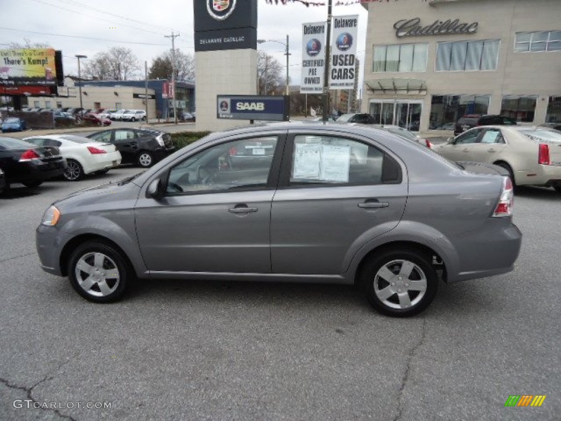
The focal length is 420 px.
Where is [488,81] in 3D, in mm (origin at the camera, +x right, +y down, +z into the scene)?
(15177, -9378, 30828)

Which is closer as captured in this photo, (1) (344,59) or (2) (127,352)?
(2) (127,352)

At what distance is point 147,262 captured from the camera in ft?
12.5

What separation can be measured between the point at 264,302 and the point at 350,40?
1122 cm

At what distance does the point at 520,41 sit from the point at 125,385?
35275mm

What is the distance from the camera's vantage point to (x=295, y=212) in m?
3.51

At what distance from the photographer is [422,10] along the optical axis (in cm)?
3159

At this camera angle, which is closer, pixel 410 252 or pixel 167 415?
pixel 167 415

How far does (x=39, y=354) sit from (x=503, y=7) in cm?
3554

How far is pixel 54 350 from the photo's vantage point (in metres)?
3.17

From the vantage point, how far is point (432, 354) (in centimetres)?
312

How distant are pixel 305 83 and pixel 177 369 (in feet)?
42.3

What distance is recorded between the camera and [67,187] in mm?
10773

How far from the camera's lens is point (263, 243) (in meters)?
3.61

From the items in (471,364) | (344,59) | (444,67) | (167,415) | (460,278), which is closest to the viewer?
(167,415)

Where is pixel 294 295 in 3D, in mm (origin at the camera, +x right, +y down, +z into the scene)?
(137, 828, 4133)

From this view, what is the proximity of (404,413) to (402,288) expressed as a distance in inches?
48.1

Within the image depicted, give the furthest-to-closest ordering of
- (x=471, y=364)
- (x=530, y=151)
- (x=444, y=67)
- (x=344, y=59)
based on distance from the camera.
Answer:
(x=444, y=67) → (x=344, y=59) → (x=530, y=151) → (x=471, y=364)

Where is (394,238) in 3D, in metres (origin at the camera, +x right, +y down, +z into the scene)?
(0.92, 0.22, 3.42)

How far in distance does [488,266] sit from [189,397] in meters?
2.54

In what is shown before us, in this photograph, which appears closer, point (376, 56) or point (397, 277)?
point (397, 277)

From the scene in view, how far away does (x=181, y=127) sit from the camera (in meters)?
43.3

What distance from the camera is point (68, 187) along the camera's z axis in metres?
10.8
